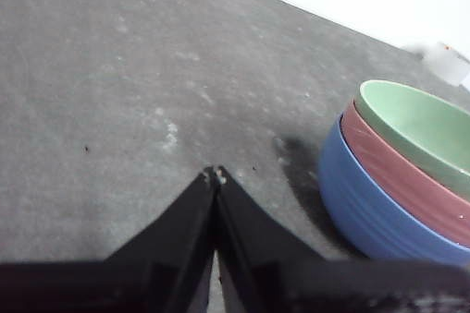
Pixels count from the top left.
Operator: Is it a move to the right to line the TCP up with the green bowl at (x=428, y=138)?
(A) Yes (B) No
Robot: (A) Yes
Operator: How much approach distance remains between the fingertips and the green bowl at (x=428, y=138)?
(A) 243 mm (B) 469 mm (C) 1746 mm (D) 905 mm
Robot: (A) 243 mm
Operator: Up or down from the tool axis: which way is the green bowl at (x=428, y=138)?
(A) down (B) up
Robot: (A) down
